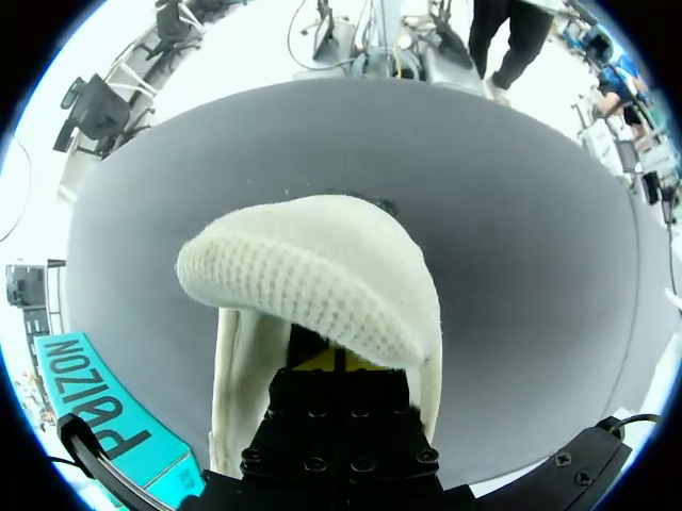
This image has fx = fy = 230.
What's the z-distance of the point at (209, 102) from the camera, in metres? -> 0.172 metres
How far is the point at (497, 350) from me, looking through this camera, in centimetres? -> 12.4 centimetres
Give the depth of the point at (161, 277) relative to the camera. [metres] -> 0.164 metres
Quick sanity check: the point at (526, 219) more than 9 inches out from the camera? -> no
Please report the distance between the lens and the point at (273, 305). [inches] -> 2.1 inches
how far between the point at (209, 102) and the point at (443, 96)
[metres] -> 0.241 metres
